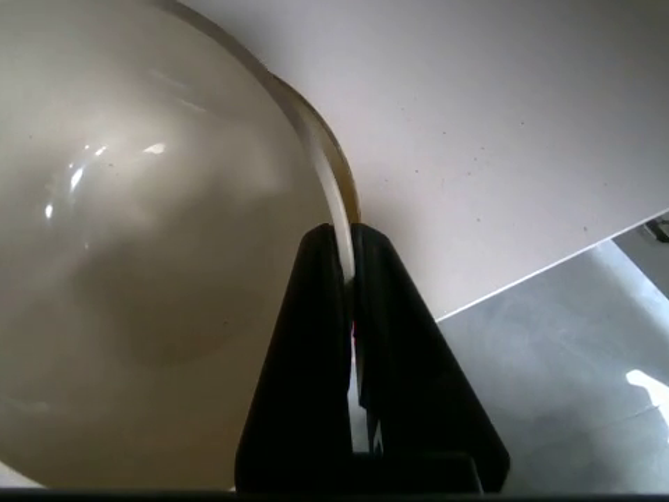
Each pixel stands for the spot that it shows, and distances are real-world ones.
how far apart pixel 633,379 and pixel 573,296
~11.1 cm.

From pixel 67,27, how far is pixel 229,347?
~12.1 cm.

Estimate depth: pixel 633,379.
~52.2 cm.

which one closer to camera, pixel 22,215 or pixel 573,296?
Pixel 22,215.

Which would the camera see as farther away: pixel 229,347 or pixel 67,27?
Pixel 229,347.

Pixel 80,102 is less than 30 cm from camera, true?
Yes.

